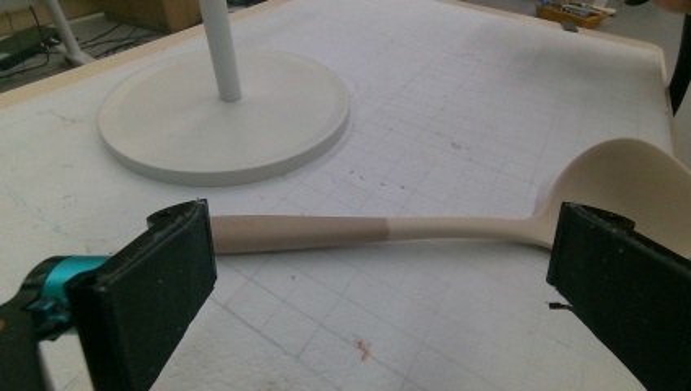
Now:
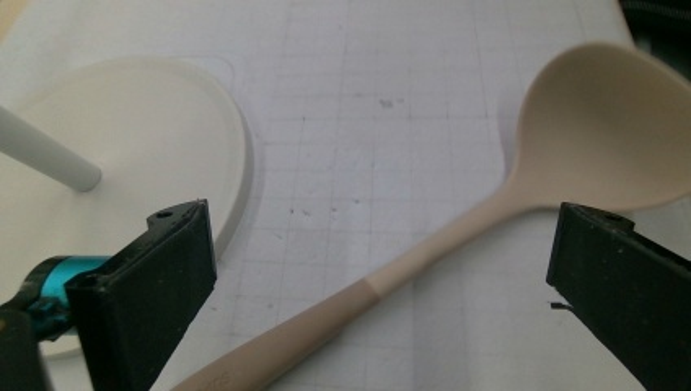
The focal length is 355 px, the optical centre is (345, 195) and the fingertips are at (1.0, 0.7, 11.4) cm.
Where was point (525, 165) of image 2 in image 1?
[548, 214]
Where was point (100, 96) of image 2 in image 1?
[266, 64]
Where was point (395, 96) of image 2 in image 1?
[464, 145]
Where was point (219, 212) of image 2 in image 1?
[300, 146]
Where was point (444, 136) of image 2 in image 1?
[490, 179]
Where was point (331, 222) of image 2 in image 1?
[376, 190]
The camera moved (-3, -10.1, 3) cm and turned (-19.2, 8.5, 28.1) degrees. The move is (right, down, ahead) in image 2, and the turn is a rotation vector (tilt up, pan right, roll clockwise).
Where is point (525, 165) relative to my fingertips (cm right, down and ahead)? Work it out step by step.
Match in image 1: (548, 214)
Lens distortion: small
With the camera's turn undone = (548, 214) rotated by (19.2, -8.5, -28.1) degrees = (454, 11)
Parallax in y = 11 - 165 = -154 px
Pixels from centre = 11 - 195 = -184 px
Depth = (focal length × move down - pixels from centre × move ahead) / parallax = (355 × (-10.1) - (-184) × 3) / (-154) = (-3585.5 - (-552)) / (-154) = -3033.5 / (-154) = 19.7 cm
Right of the camera = (x - centre x) × depth / focal length = (525 - 345) × 19.7 / 355 = 10.0 cm
Down from the camera = (y - centre y) × depth / focal length = (165 - 195) × 19.7 / 355 = -1.7 cm
Offset = (right, down, depth) - fingertips = (10.0, -1.7, 19.7) - (1.0, 0.7, 11.4) = (9.0, -2.4, 8.3) cm
Between the fingers? no
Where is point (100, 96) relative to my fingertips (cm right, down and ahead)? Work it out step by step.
Match in image 1: (266, 64)
Lens distortion: small
With the camera's turn undone = (266, 64) rotated by (19.2, -8.5, -28.1) degrees = (88, -19)
Parallax in y = -19 - 96 = -115 px
Pixels from centre = -19 - 195 = -214 px
Depth = (focal length × move down - pixels from centre × move ahead) / parallax = (355 × (-10.1) - (-214) × 3) / (-115) = (-3585.5 - (-642)) / (-115) = -2943.5 / (-115) = 25.6 cm
Right of the camera ≈ -17.9 cm
Down from the camera ≈ -7.2 cm
Offset = (right, down, depth) - fingertips = (-17.9, -7.2, 25.6) - (1.0, 0.7, 11.4) = (-18.9, -7.9, 14.2) cm
Between the fingers? no
